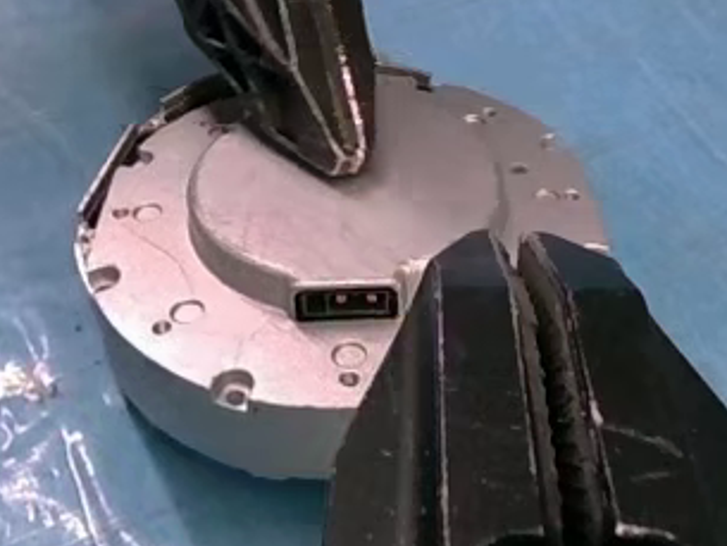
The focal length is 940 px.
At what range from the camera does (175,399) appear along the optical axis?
0.155 meters

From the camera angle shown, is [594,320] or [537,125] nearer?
[594,320]

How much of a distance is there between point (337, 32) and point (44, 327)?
0.089 metres

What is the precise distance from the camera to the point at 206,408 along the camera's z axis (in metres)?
0.152

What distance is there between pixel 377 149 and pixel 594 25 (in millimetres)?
139

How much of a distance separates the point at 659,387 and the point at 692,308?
0.489 ft

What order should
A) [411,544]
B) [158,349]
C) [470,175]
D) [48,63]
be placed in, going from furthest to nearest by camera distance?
[48,63]
[470,175]
[158,349]
[411,544]

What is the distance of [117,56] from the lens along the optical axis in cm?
26.2

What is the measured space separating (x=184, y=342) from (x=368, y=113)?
51mm

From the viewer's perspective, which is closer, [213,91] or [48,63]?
[213,91]

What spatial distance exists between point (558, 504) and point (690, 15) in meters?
0.261

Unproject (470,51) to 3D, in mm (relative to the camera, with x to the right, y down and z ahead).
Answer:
(32, -65, 272)

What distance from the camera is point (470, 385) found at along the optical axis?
7.2 centimetres

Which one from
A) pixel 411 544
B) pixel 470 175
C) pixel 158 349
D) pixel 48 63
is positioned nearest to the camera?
pixel 411 544

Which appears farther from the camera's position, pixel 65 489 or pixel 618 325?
pixel 65 489

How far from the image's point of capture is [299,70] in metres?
0.163

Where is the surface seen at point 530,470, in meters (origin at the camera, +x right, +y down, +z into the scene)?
(0.011, 0.013, 0.066)

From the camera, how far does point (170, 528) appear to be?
6.88 inches

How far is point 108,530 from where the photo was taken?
0.571ft

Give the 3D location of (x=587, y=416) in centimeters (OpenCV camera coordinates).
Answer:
(1.7, 1.0, 7.0)

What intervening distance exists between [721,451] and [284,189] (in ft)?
0.361

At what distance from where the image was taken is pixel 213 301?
159 millimetres

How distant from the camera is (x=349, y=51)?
0.553 ft
